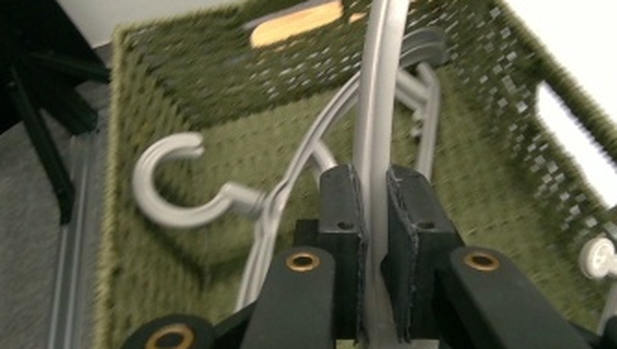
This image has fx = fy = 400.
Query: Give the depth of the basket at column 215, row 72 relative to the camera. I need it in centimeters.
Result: 34.5 cm
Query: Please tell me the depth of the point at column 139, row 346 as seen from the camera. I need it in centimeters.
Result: 5.8 cm
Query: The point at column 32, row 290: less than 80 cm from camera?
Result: no
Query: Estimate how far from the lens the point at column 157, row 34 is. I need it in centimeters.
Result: 31.0 cm
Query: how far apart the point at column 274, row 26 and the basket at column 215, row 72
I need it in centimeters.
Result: 7.9 cm
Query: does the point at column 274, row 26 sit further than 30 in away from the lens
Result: no
